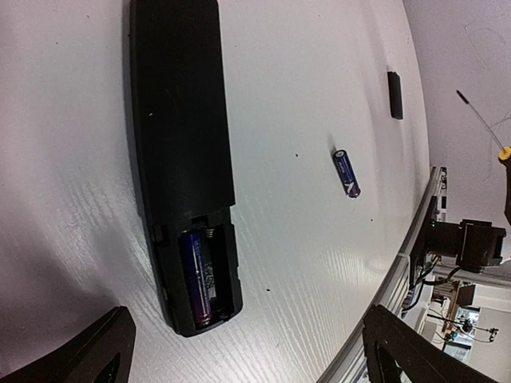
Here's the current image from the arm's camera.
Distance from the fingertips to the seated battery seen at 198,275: 3.0 cm.
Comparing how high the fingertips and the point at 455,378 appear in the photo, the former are higher.
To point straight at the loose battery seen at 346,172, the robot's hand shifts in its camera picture up.
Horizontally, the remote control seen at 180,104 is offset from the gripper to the left.
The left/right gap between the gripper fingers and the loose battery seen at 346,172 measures 7.5 cm to the right.
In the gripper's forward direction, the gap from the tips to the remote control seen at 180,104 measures 3.8 cm.
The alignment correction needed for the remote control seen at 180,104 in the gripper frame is 2.5 cm to the left and 7.4 cm up.
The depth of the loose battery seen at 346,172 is 19.7 cm.
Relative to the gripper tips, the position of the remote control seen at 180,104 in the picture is higher.
